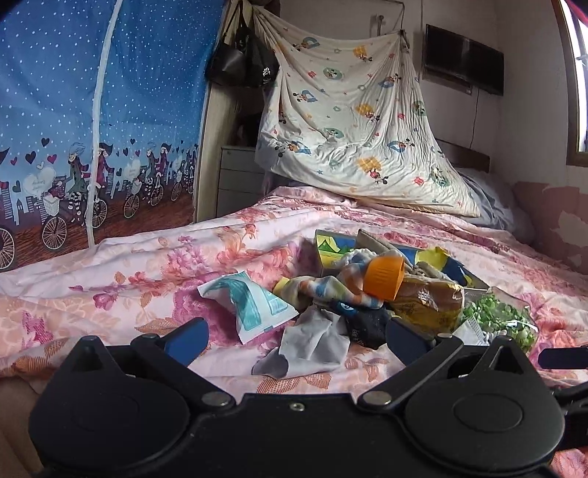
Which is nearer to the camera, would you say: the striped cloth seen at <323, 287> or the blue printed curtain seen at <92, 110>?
the striped cloth
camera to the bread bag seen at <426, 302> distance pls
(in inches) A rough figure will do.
14in
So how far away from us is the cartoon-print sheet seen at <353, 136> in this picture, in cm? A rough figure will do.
155cm
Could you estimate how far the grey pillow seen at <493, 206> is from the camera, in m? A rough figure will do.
1.28m
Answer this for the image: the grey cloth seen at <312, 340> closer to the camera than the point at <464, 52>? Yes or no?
yes
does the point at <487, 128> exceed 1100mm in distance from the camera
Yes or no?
yes
